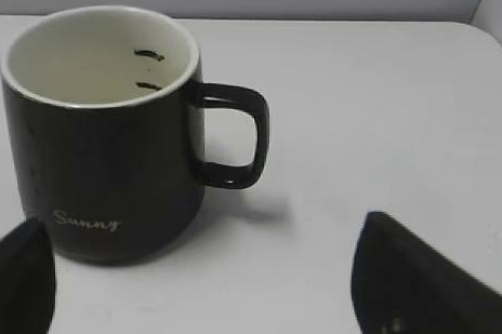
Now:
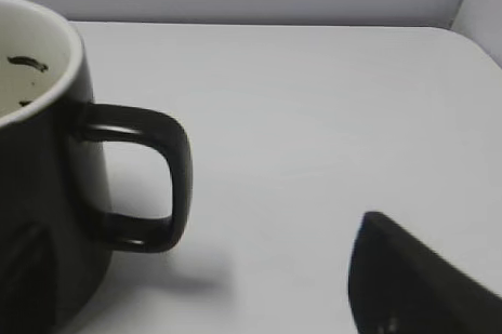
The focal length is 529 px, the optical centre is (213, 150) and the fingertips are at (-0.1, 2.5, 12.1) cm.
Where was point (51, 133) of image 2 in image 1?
[177, 105]
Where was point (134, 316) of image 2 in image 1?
[220, 238]
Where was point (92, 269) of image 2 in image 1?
[192, 201]
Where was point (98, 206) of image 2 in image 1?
[199, 157]
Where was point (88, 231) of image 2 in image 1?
[194, 171]
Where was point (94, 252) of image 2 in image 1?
[196, 187]
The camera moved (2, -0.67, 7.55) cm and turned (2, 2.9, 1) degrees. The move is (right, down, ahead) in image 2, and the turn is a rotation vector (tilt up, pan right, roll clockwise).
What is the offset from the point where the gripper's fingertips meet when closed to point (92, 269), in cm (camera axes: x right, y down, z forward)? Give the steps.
Match in image 1: (192, 201)
Lens distortion: small
Without the rotation = (192, 201) rotated by (-2, -2.9, -1) degrees = (166, 221)
Shift in x = 166 - 92 = 74 px
Pixels from centre = 166 - 213 = -47 px
Depth = (focal length · move right - pixels from centre · move ahead) / shift = (529 · 2 - (-47) · 7.55) / 74 = (1058 - (-354.85)) / 74 = 1412.85 / 74 = 19.1 cm
Right of the camera = (x - centre x) · depth / focal length = (92 - 213) · 19.1 / 529 = -4.4 cm
Down from the camera = (y - centre y) · depth / focal length = (269 - 150) · 19.1 / 529 = 4.3 cm
Offset = (right, down, depth) - fingertips = (-4.4, 4.3, 19.1) - (-0.1, 2.5, 12.1) = (-4.3, 1.8, 7.0) cm
Would the fingertips close on that exact spot? no
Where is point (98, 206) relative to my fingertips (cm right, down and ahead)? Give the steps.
Match in image 1: (199, 157)
Lens distortion: small
Without the rotation = (199, 157) rotated by (-2, -2.9, -1) degrees = (172, 176)
Shift in x = 172 - 98 = 74 px
Pixels from centre = 172 - 213 = -41 px
Depth = (focal length · move right - pixels from centre · move ahead) / shift = (529 · 2 - (-41) · 7.55) / 74 = (1058 - (-309.55)) / 74 = 1367.55 / 74 = 18.5 cm
Right of the camera = (x - centre x) · depth / focal length = (98 - 213) · 18.5 / 529 = -4.0 cm
Down from the camera = (y - centre y) · depth / focal length = (206 - 150) · 18.5 / 529 = 2.0 cm
Offset = (right, down, depth) - fingertips = (-4.0, 2.0, 18.5) - (-0.1, 2.5, 12.1) = (-3.9, -0.5, 6.4) cm
Would the fingertips close on that exact spot? no
